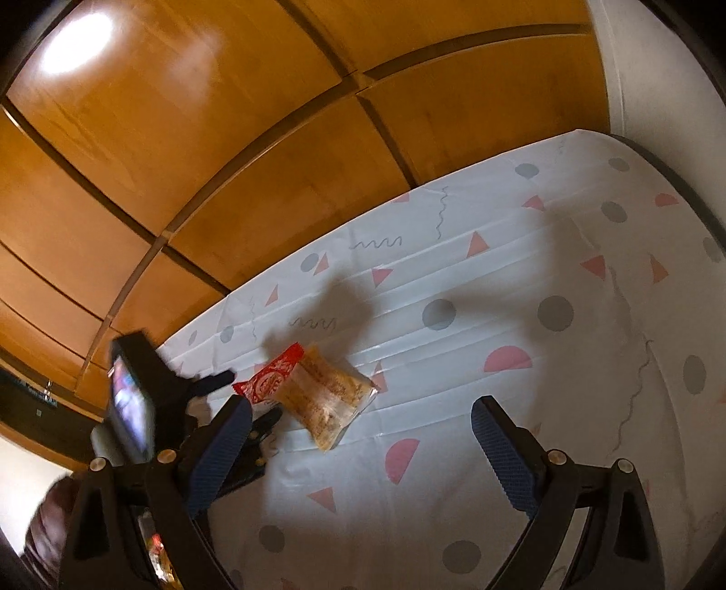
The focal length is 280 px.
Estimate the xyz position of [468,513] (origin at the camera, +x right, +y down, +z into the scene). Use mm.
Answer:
(73, 134, 147)

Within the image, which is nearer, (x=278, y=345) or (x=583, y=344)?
(x=583, y=344)

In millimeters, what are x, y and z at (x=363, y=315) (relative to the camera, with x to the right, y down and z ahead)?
(2, -2, 277)

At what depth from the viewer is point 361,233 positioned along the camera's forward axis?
342mm

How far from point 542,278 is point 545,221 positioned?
0.231ft

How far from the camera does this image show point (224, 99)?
0.219m

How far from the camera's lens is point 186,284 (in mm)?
449

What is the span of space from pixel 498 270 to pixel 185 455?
25.2 cm

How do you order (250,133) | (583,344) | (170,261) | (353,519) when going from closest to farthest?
1. (583,344)
2. (353,519)
3. (250,133)
4. (170,261)

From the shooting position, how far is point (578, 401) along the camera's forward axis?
5.67 inches

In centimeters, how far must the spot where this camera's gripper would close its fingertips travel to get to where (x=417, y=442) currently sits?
9.4

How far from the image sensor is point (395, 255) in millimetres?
294

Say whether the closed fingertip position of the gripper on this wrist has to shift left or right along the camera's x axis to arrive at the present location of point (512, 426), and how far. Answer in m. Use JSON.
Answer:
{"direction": "right", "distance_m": 0.052}

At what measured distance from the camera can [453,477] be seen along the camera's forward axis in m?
0.166

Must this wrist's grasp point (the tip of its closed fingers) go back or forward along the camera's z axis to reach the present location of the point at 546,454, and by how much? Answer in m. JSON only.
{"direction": "back", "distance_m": 0.063}

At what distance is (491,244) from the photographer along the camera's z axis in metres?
0.240

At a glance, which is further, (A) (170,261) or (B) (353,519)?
(A) (170,261)

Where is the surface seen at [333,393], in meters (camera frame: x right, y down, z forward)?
(-0.024, 0.065, 0.234)

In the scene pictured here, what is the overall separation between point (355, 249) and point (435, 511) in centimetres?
28.6

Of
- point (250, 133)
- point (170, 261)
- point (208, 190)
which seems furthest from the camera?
point (170, 261)

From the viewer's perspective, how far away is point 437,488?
167 mm

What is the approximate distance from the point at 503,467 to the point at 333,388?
174 millimetres

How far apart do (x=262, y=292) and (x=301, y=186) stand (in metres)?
0.162

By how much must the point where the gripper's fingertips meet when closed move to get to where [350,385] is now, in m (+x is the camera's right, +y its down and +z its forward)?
(-0.011, 0.021, 0.105)

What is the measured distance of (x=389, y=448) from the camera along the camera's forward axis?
200 millimetres

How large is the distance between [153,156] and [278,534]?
471 mm
